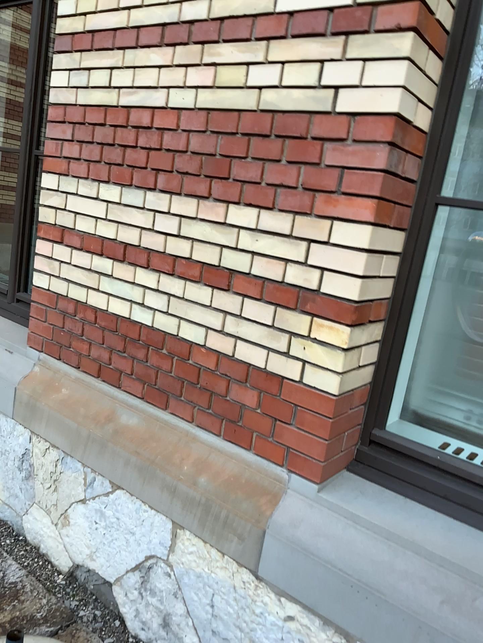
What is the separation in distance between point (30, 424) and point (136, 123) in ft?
4.47

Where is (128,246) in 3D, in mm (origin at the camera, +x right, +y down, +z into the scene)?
(-430, -262, 2043)

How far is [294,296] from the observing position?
5.26 feet

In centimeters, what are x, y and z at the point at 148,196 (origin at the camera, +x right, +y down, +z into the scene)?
(-34, -44, 196)

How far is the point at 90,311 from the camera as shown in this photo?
2.20 metres

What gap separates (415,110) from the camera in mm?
1470

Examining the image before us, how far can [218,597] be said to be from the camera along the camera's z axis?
174 cm

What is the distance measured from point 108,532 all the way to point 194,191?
134cm

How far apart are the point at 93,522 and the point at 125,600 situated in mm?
315

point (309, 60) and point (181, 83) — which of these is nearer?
point (309, 60)

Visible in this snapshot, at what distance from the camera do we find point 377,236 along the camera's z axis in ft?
4.94

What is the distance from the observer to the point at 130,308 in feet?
6.74

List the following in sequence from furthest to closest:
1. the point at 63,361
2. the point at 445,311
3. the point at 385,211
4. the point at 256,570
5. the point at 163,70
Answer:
the point at 63,361 → the point at 445,311 → the point at 163,70 → the point at 256,570 → the point at 385,211

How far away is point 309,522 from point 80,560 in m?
1.15

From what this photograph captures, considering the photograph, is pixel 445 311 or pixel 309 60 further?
pixel 445 311

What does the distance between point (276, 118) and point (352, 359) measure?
755mm

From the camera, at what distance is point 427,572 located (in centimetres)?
137

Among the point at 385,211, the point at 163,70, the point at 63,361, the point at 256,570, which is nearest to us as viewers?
the point at 385,211

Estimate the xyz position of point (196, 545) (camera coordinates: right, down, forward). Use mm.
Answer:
(-149, 774, 1787)

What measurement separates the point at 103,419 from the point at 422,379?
1307 millimetres

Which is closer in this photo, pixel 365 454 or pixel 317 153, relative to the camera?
pixel 317 153

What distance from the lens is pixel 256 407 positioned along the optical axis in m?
1.71

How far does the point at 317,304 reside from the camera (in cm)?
156
